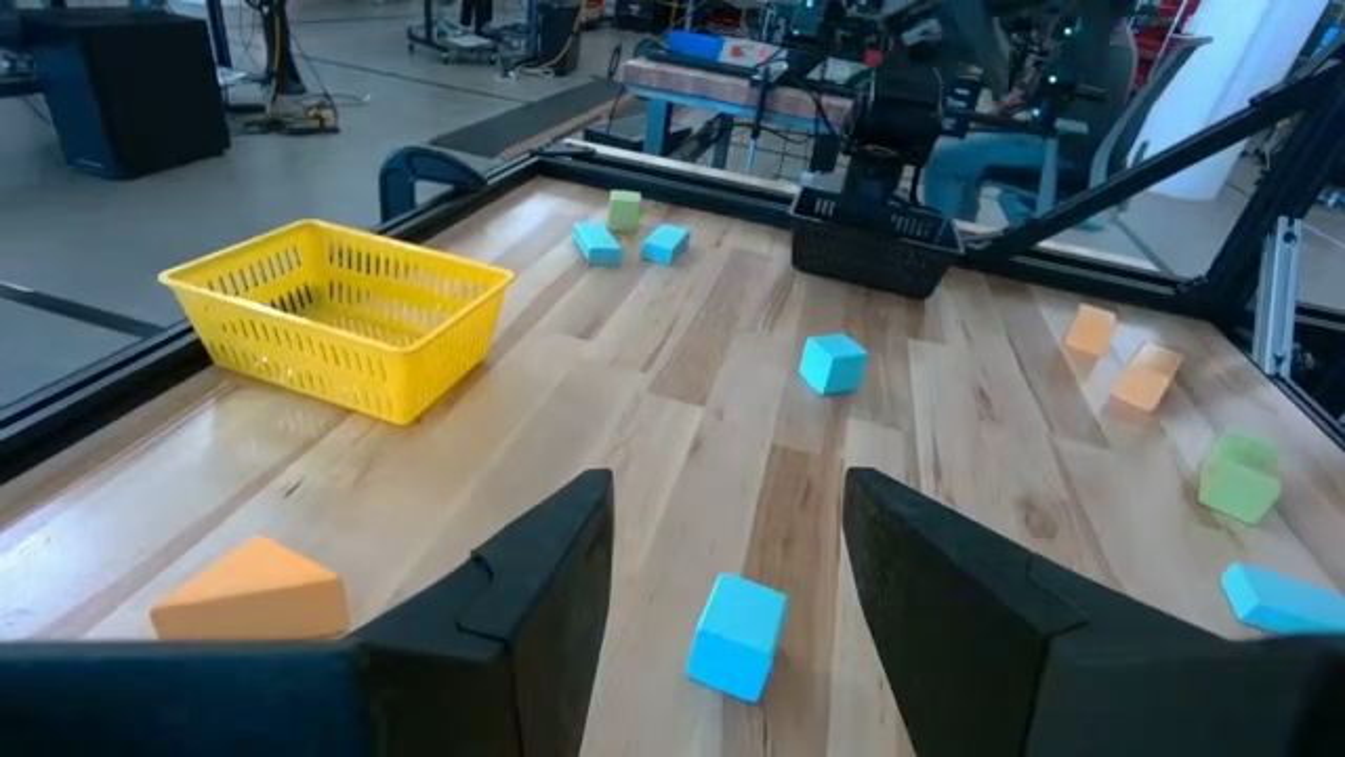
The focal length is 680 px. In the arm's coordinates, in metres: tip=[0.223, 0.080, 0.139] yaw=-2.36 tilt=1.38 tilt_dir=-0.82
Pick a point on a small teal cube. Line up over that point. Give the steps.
Small teal cube: pixel (736, 642)
Going straight down, the gripper lands: below the image
Error right in the image: about 0.031 m
Error up in the image: about 0.081 m
Image right, in the arm's axes = (cos(yaw), sin(yaw)) = (cos(-2.36), sin(-2.36)) = (-0.710, -0.704)
Image up, in the arm's axes = (-sin(yaw), cos(yaw)) = (0.704, -0.710)
Move = error right * image right + error up * image up = 0.031 * (-0.710, -0.704) + 0.081 * (0.704, -0.710) = (0.035, -0.079) m
Goal = tip + move = (0.223, 0.080) + (0.035, -0.079) = (0.258, 0.001) m
Distance to move = sqrt(0.035^2 + (-0.079)^2) = 0.086 m
Already lined up (within 0.02 m)? 0.086 >= 0.02, so no
